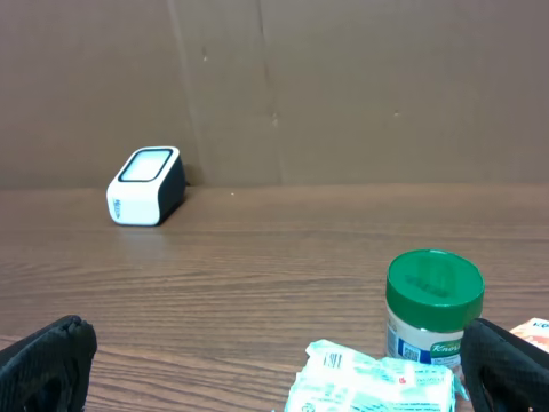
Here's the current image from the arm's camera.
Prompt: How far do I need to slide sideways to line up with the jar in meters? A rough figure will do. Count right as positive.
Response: 0.10

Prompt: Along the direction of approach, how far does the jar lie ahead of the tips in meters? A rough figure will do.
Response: 0.13

